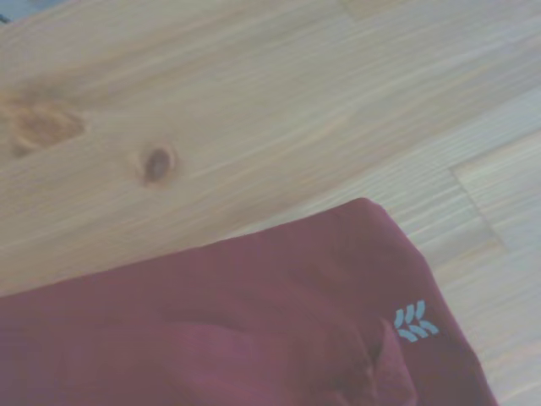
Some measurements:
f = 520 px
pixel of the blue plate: not found
distance camera to the shorts at (254, 330): 21.2 cm
more remote of the spot at (248, 22) and the spot at (432, 155): the spot at (248, 22)
light logo pixel: (414, 322)
